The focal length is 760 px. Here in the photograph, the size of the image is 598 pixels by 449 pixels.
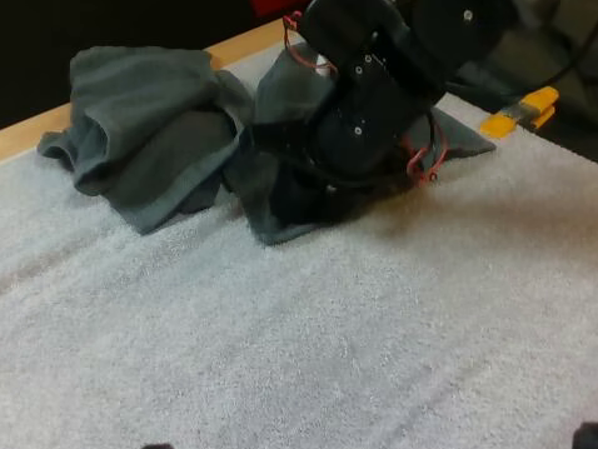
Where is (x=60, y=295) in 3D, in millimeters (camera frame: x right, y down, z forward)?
(-150, 45, 491)

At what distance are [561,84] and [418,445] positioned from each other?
2.201 feet

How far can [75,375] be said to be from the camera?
1.462 ft

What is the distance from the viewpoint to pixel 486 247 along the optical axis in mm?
540

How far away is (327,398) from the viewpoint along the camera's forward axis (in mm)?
440

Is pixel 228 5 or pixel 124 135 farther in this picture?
pixel 228 5

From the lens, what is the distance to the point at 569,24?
936mm

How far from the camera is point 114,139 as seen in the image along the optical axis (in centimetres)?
51.9

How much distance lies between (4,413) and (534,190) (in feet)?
1.315

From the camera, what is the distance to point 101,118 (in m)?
0.526

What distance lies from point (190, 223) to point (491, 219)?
22.1 centimetres

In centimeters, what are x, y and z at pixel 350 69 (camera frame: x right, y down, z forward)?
(2.9, -8.6, 42.0)

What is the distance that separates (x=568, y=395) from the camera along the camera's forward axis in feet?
1.461

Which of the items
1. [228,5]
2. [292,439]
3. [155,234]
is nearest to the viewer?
[292,439]

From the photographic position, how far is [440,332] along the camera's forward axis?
48.0 cm

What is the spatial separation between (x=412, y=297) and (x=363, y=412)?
0.098 m

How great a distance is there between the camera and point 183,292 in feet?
1.632

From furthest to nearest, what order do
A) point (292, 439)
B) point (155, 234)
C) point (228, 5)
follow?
1. point (228, 5)
2. point (155, 234)
3. point (292, 439)

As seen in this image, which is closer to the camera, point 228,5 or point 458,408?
point 458,408

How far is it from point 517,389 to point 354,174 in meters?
0.162

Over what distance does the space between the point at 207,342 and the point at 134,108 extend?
0.616 ft

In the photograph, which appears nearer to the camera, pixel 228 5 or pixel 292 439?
pixel 292 439

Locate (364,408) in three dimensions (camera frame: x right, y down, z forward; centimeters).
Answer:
(3.8, 10.5, 43.6)
